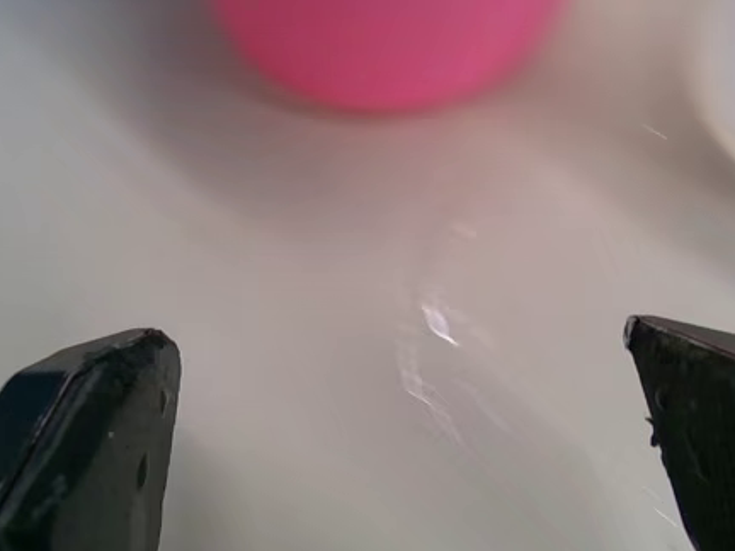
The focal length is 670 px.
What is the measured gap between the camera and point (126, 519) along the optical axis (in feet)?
0.24

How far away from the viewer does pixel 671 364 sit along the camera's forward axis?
88mm

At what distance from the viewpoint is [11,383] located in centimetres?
6.8

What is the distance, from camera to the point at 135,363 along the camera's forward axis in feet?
0.26

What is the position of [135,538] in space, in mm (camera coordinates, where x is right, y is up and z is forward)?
(-26, -30, 74)

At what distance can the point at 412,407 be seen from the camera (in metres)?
0.14

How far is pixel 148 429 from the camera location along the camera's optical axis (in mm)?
83

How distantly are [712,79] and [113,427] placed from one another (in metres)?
0.17

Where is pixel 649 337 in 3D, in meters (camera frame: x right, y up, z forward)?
(0.040, -0.009, 0.094)

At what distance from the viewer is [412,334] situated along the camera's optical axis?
15.4cm

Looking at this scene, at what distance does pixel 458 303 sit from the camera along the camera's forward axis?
0.16 meters

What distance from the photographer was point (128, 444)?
0.243 feet

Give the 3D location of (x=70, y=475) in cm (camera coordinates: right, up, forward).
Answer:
(-2.8, -1.9, 6.2)
